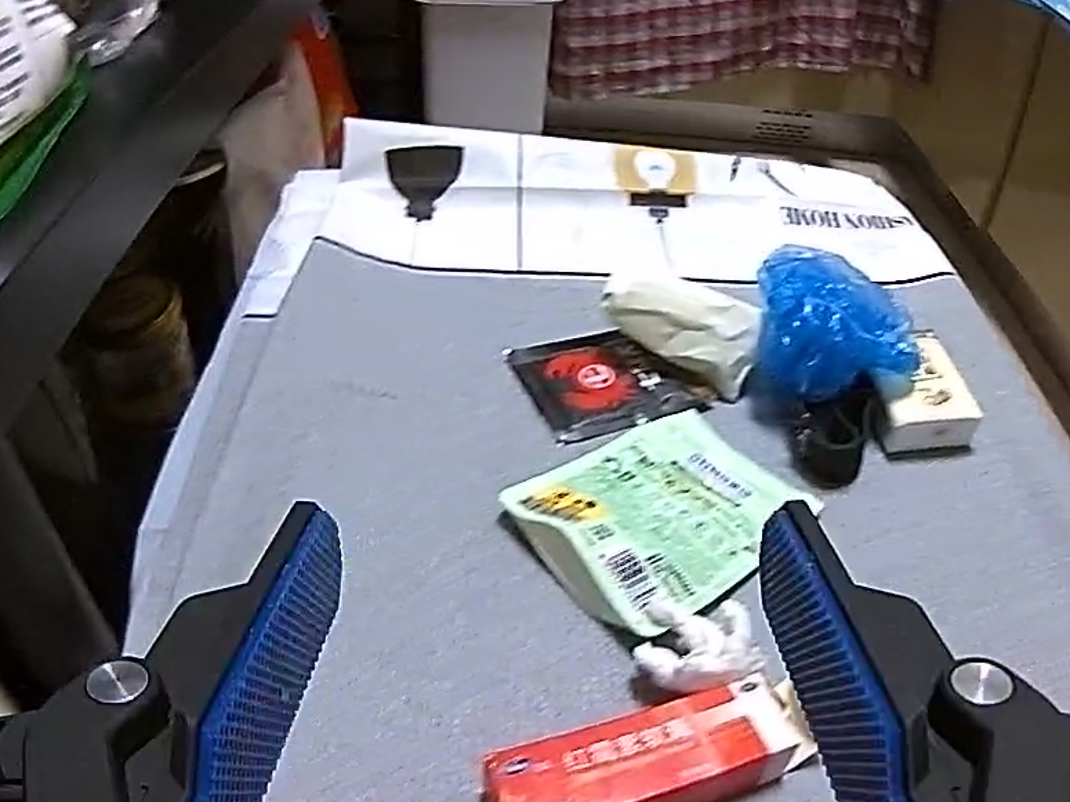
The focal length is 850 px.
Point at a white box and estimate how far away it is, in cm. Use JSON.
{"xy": [934, 403], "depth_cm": 40.7}
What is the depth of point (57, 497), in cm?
46.5
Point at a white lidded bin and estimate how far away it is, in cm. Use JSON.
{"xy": [488, 37], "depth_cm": 106.9}
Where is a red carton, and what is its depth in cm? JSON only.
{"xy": [637, 769], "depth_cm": 24.5}
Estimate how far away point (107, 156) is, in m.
0.299
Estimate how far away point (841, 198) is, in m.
0.616
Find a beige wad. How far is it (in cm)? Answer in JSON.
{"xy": [685, 323], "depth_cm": 43.5}
